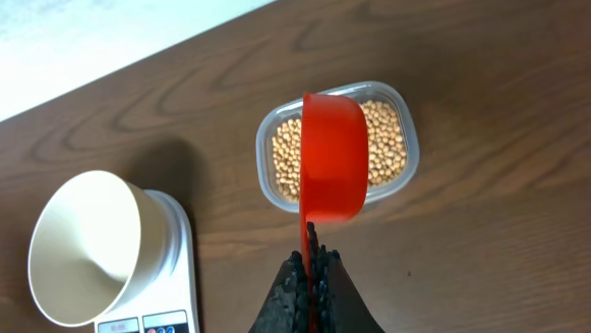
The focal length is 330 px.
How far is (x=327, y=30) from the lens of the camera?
0.448m

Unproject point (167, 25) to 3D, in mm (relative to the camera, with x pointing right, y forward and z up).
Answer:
(-195, 502, 214)

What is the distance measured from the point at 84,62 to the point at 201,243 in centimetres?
37.0

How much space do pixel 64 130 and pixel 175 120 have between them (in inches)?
9.60

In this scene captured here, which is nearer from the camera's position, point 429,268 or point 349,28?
point 429,268

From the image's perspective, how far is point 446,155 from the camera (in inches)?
14.03

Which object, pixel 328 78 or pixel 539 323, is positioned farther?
pixel 328 78

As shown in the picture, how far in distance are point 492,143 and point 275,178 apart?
9.21 inches

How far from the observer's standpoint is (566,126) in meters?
0.324

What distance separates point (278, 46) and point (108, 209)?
0.321 metres

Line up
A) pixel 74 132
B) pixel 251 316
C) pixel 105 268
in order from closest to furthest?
pixel 251 316, pixel 105 268, pixel 74 132

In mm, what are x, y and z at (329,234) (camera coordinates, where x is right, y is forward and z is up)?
(39, 380, -78)

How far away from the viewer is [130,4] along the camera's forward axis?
45.5cm

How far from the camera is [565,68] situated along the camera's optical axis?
337 mm

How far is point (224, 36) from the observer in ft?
1.672

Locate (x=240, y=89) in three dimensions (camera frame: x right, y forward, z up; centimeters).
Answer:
(-7.8, 47.4, 11.1)

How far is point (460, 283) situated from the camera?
1.055 feet

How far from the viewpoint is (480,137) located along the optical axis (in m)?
0.349

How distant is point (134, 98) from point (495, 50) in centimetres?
52.4

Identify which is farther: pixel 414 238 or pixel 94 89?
pixel 94 89

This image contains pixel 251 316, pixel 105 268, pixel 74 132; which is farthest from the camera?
pixel 74 132

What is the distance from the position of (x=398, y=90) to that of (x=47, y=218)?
1.490ft

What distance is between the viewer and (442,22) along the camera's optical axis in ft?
1.297
